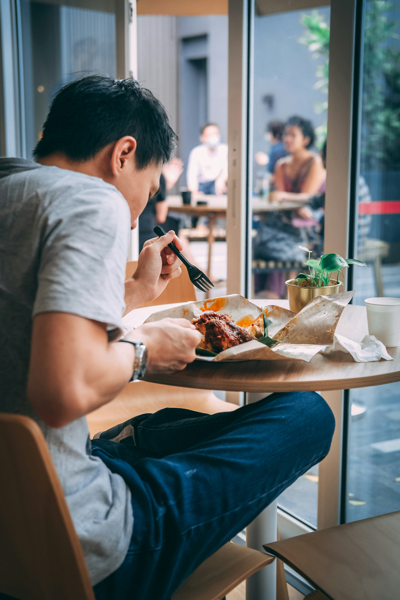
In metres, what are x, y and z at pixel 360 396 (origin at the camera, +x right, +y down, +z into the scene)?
(0.52, 0.31, 1.62)

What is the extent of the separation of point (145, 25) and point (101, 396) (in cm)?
961

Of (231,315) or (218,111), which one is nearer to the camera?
(231,315)

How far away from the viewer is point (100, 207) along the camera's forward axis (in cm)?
66

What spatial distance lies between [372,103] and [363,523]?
1142 millimetres

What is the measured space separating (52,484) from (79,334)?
170 millimetres

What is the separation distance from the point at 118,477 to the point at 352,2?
4.56 ft

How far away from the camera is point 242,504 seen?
79 cm

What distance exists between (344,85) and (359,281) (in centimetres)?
59

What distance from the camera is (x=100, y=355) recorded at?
2.09 feet

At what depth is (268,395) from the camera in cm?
97

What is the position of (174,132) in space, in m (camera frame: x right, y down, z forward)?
(-0.05, -0.35, 1.04)

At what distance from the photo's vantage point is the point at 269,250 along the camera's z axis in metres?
3.35

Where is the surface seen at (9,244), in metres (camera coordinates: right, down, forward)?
(-0.26, -0.08, 0.68)

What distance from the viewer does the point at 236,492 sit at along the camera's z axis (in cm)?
78

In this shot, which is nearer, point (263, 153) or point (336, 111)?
point (336, 111)

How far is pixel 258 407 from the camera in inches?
37.2

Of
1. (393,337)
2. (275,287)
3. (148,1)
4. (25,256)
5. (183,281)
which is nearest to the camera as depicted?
(25,256)

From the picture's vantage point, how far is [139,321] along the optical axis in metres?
1.25

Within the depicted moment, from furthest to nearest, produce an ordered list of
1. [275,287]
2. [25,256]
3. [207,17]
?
[207,17] > [275,287] > [25,256]

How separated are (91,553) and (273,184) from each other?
3891 mm

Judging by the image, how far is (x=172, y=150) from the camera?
102 cm

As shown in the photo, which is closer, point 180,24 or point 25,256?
point 25,256
